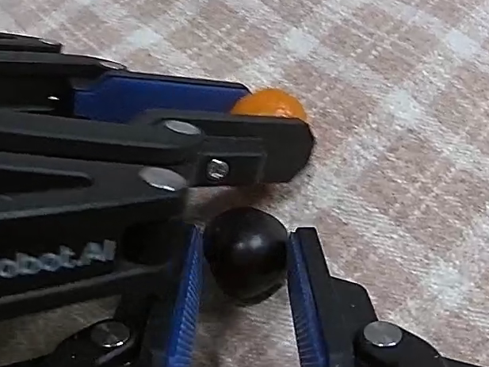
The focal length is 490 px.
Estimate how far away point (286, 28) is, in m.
0.188
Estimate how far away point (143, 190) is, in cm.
7.4
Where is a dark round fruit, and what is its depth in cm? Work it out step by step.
Position in the image: (246, 241)
Edges: (245, 207), (245, 302)
Span in the image = 302 − 207 = 95 px
Physical span ≈ 2.6 cm
Depth = focal length × physical span ÷ span in the image = 490 × 2.6 ÷ 95 = 13.4 cm
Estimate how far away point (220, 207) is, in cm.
14.7
